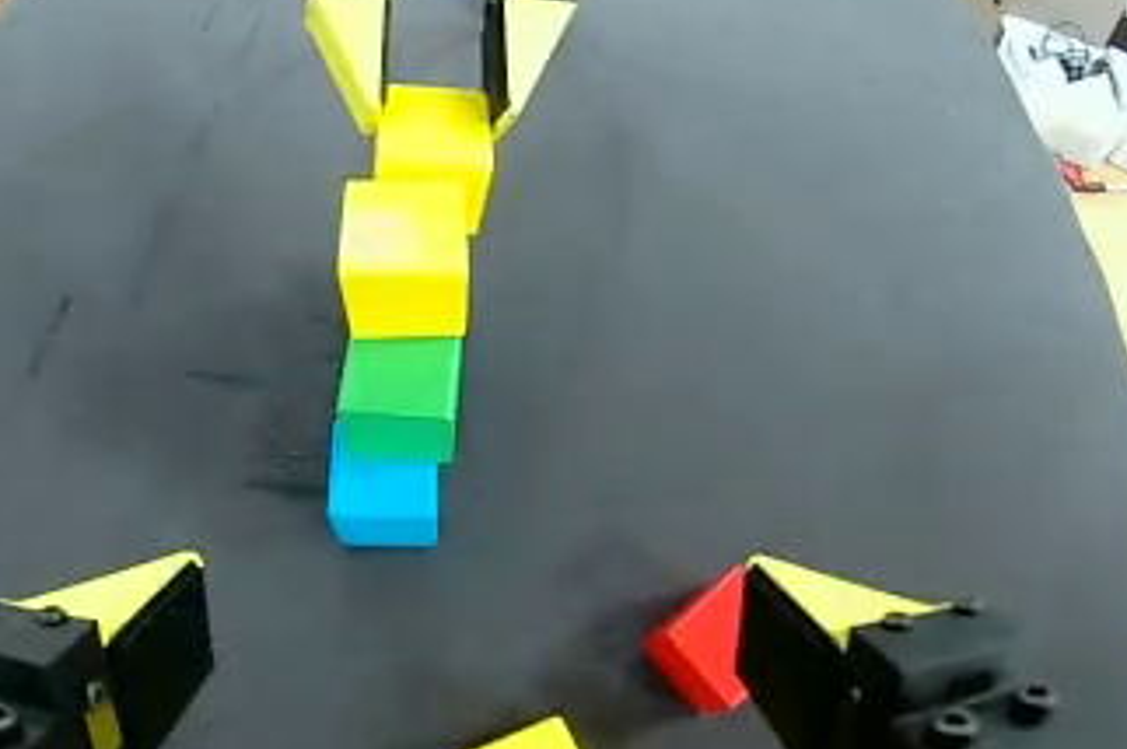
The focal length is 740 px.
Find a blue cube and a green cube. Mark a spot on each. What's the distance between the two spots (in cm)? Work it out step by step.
Blue cube: pixel (379, 495), depth ≈ 20.0 cm
Green cube: pixel (404, 379), depth ≈ 19.0 cm
Offset in the image plane ≈ 3.5 cm
Depth offset = 20.0 - 19.0 = 1.0 cm
Distance = √(offset in the image plane² + depth offset²) = √(3.5² + 1.0²) = 3.6 cm
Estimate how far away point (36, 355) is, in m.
0.257
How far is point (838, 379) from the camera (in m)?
0.258
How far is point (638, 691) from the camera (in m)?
0.197
